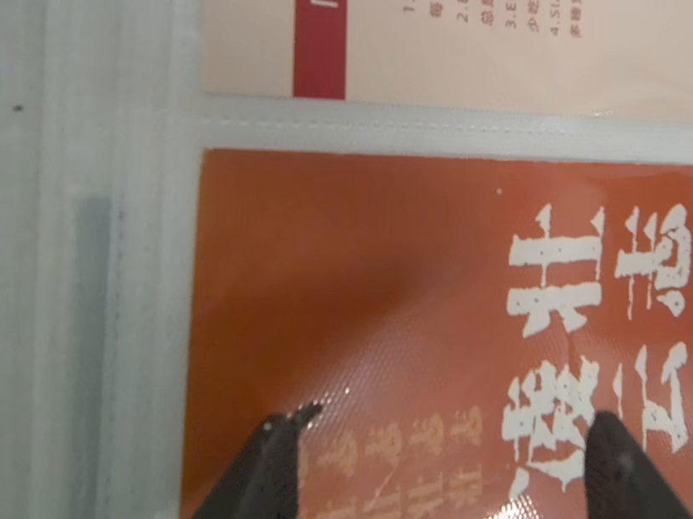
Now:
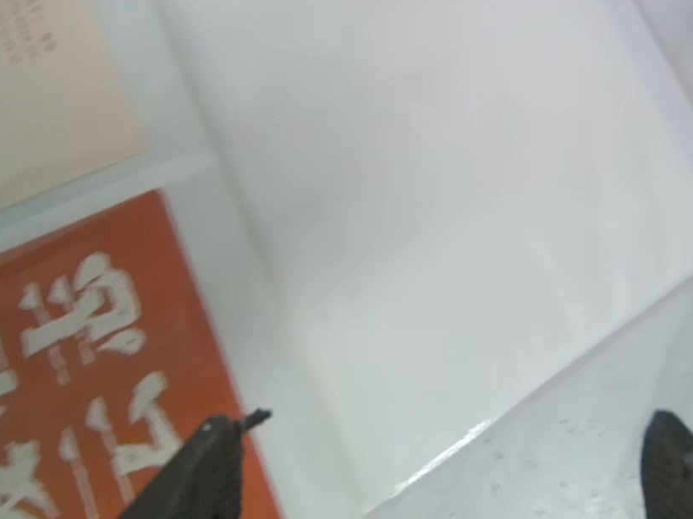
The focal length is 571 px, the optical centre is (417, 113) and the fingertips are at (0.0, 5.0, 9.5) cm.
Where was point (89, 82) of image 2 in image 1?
out of view
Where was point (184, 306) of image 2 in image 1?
out of view
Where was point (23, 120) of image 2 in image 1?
[672, 37]
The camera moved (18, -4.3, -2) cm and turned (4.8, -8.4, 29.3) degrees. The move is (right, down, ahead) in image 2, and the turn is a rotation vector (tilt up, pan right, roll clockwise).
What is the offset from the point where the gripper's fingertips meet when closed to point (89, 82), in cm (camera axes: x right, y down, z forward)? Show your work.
In image 1: out of view, so can't triangulate
Depth: about 16.7 cm
Right of the camera = (x - centre x) * depth / focal length = (89 - 417) * 16.7 / 571 = -9.6 cm
Down from the camera = (y - centre y) * depth / focal length = (82 - 113) * 16.7 / 571 = -0.9 cm
From the fingertips = (right, down, depth) - fingertips = (-9.6, -0.9, 16.7) - (0.0, 5.0, 9.5) = (-9.6, -5.9, 7.2) cm
Between the fingers? no
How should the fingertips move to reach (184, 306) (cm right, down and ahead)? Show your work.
In image 1: out of view, so can't triangulate
Depth: about 15.9 cm
Right of the camera: about -6.5 cm
Down from the camera: about 5.0 cm
From the fingertips = (right, down, depth) - fingertips = (-6.5, 5.0, 15.9) - (0.0, 5.0, 9.5) = (-6.5, 0.0, 6.4) cm
Between the fingers? no
